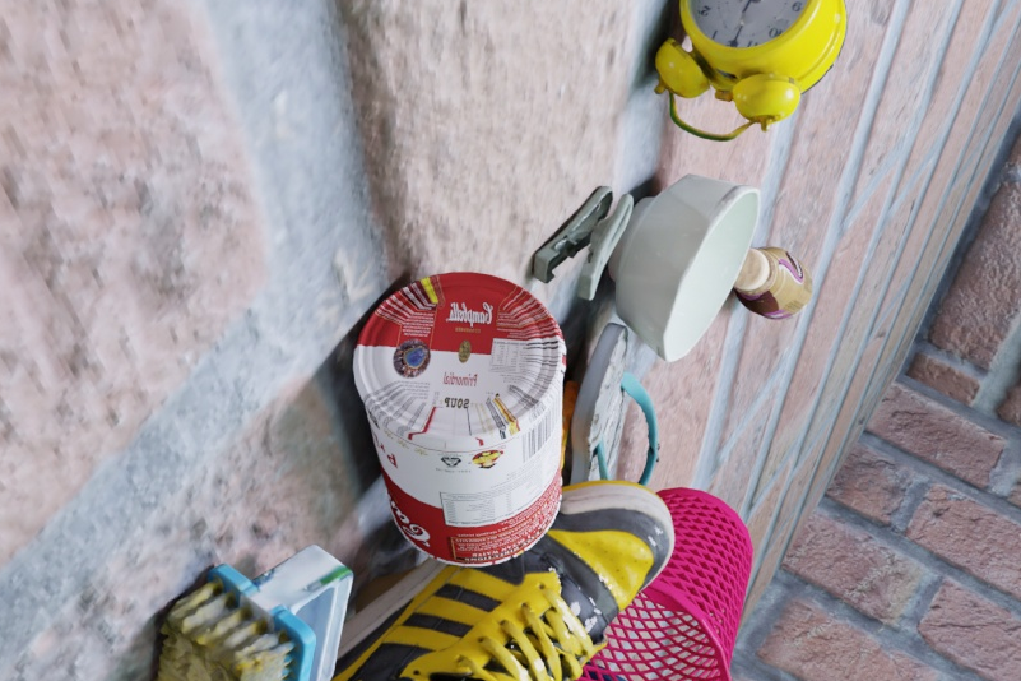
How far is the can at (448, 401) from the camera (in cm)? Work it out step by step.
Edges: (459, 271), (459, 565)
Real size ~ 13.2 cm
Apparent size = 565 - 271 = 294 px
Focal length ~ 1170 px
Depth = focal length * real size / apparent size = 1170 * 13.2 / 294 = 52.5 cm
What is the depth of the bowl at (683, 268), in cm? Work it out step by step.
Edges: (750, 186), (662, 359)
Real size ~ 12.0 cm
Apparent size = sqrt((750 - 662)**2 + (359 - 186)**2) = 194 px
Depth = focal length * real size / apparent size = 1170 * 12.0 / 194 = 72.4 cm
